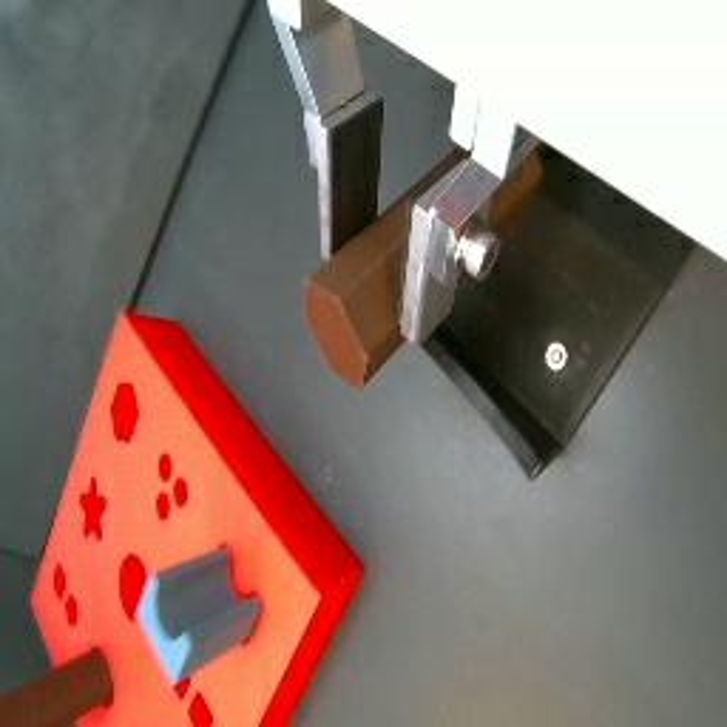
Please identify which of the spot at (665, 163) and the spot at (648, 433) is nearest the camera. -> spot at (665, 163)
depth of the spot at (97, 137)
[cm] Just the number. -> 35.4
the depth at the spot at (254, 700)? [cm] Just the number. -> 25.6
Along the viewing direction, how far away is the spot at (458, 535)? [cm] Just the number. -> 24.9
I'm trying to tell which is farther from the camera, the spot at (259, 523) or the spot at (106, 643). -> spot at (106, 643)
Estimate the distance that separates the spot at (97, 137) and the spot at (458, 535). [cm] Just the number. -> 35.4
